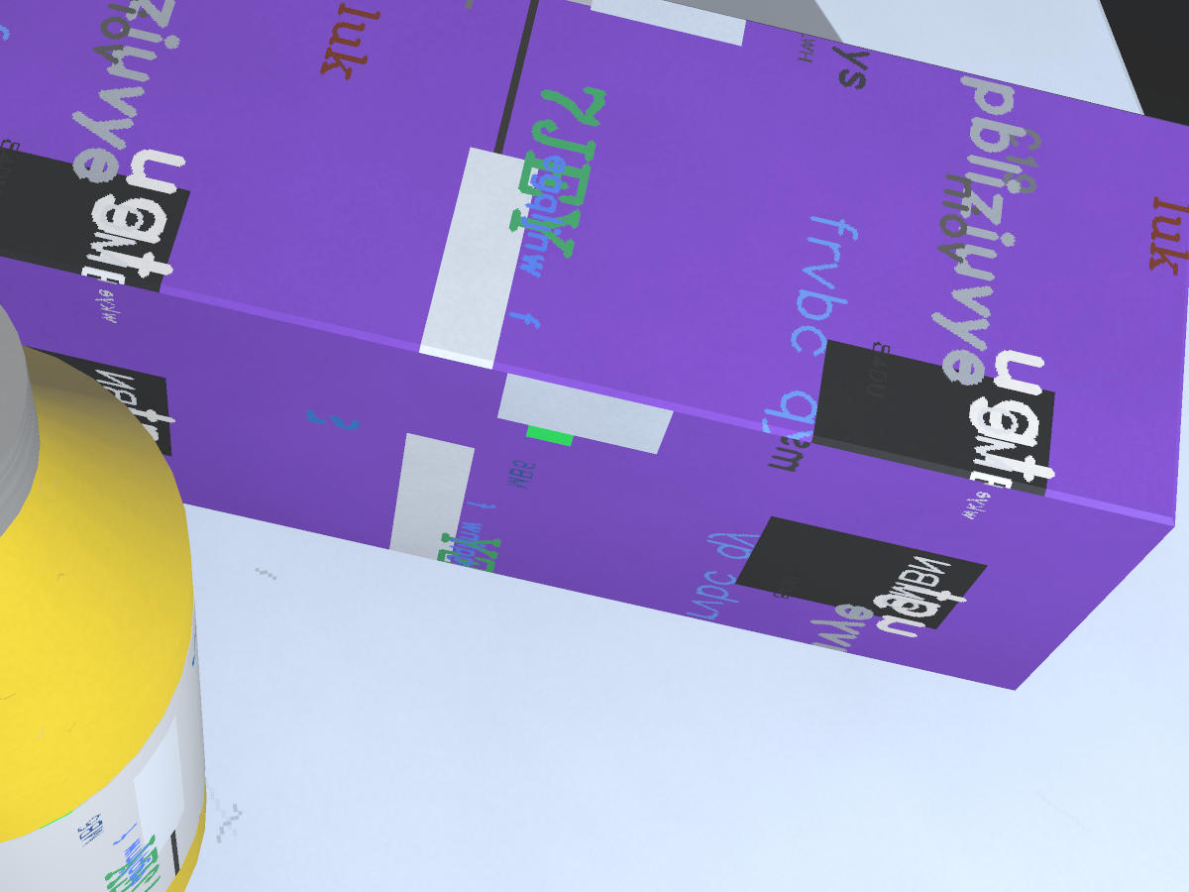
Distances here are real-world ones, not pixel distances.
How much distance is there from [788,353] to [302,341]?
2.59 inches

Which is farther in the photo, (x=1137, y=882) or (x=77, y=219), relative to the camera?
(x=1137, y=882)

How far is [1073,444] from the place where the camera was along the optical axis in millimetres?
288

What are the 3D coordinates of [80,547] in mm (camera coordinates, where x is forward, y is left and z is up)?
(215, 52, -10)

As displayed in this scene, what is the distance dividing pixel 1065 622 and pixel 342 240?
12.3cm

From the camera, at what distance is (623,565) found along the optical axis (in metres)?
0.329

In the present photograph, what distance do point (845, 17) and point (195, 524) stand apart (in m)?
0.160

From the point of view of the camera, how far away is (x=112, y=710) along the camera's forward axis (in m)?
0.223

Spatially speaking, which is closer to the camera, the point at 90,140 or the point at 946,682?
the point at 90,140

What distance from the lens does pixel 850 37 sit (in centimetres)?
40.1

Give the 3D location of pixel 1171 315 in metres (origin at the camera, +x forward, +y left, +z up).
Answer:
(0.300, -0.082, 0.019)

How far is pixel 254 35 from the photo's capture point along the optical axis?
0.298 meters

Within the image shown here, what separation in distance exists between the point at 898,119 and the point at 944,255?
0.076 ft

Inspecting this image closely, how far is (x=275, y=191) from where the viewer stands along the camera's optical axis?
0.943 ft

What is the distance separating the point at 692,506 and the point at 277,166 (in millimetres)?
77

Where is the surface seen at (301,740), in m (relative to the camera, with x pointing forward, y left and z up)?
(0.325, 0.045, -0.045)

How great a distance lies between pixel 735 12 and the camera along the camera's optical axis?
0.399m

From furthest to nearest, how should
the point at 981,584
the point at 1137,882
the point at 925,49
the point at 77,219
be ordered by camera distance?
the point at 925,49, the point at 1137,882, the point at 981,584, the point at 77,219

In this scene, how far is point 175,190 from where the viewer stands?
0.935ft

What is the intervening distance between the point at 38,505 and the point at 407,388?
88mm

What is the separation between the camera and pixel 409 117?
29.6 centimetres

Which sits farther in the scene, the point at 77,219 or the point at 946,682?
the point at 946,682

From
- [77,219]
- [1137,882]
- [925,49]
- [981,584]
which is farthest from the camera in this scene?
[925,49]
